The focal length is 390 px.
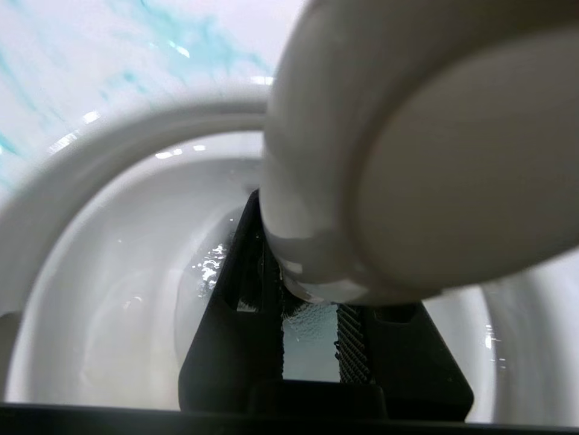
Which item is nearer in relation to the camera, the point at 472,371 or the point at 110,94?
the point at 110,94

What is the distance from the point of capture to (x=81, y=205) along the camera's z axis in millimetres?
194

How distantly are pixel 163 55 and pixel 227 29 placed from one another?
0.03 meters

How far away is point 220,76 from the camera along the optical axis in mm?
137

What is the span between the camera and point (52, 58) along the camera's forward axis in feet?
0.46

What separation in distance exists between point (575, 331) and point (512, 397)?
0.07 metres

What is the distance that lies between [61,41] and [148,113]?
1.55 inches

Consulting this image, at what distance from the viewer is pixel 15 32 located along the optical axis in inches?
5.48

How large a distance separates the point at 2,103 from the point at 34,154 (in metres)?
0.02

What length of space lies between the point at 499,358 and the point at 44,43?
0.27 metres

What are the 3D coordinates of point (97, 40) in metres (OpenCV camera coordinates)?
(-0.071, -0.065, 0.138)

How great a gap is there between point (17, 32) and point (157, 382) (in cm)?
22.3

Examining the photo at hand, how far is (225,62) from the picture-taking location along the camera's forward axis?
13.6cm

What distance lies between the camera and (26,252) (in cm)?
18.4

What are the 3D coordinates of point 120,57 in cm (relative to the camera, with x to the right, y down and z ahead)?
(-6.2, -5.8, 13.8)

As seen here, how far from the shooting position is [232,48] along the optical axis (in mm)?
135

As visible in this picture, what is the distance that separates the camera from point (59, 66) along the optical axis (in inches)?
5.48

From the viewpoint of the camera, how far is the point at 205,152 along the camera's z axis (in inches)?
7.82

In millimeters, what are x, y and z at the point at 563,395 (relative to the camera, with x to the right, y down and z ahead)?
(117, 76, 171)
